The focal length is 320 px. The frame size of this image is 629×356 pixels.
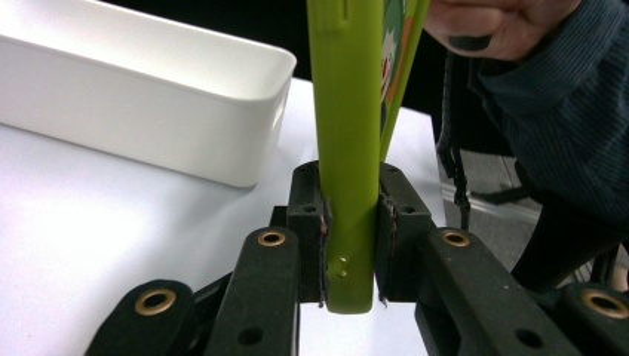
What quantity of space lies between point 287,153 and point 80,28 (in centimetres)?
22.6

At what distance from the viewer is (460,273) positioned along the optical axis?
0.061m

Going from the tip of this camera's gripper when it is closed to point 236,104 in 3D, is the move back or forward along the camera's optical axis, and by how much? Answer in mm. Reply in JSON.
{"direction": "forward", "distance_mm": 105}

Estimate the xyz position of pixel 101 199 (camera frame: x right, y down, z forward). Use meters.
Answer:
(-0.166, 0.016, 0.249)

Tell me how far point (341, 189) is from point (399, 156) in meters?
0.307

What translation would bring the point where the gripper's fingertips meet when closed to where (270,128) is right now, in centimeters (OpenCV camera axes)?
(-4.5, -4.7, 14.3)

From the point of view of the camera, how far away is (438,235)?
7.4cm

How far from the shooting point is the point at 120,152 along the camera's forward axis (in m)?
0.275

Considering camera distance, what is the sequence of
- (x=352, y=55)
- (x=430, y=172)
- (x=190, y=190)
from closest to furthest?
(x=352, y=55)
(x=190, y=190)
(x=430, y=172)

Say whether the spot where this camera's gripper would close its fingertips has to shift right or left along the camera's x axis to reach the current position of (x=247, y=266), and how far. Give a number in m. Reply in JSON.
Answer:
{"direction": "left", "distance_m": 0.023}

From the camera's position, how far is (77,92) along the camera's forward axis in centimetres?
23.8

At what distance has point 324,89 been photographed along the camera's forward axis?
74 mm

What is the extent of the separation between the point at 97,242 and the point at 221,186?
10.0 centimetres

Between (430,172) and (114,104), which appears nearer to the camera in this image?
(114,104)

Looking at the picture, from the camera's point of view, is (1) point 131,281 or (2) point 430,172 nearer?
(1) point 131,281

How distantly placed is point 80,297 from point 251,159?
143mm

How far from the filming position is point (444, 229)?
0.076 meters

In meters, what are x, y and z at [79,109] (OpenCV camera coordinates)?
(-0.184, -0.054, 0.249)

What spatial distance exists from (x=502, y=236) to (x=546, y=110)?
1.046m

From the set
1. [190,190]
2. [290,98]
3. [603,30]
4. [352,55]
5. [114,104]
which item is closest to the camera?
[352,55]

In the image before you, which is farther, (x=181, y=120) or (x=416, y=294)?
(x=181, y=120)

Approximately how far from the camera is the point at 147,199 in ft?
0.844

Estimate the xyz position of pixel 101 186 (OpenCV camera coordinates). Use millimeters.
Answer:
(-172, 6, 258)

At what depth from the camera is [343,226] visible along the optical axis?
8.7 centimetres

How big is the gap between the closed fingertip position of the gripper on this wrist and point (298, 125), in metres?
0.271

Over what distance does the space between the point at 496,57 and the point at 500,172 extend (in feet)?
4.585

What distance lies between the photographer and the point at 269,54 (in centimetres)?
28.6
